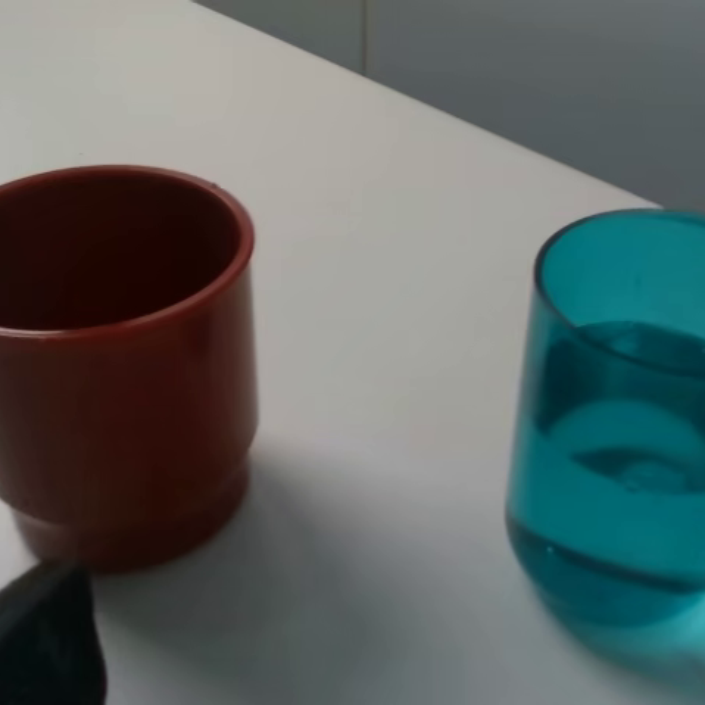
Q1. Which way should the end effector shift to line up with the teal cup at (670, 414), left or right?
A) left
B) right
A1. B)

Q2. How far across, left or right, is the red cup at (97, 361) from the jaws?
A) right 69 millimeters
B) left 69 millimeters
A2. B)

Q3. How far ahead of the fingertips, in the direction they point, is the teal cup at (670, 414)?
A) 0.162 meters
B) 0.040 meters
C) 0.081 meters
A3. C)

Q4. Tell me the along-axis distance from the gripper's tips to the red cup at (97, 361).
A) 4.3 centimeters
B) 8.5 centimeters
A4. B)

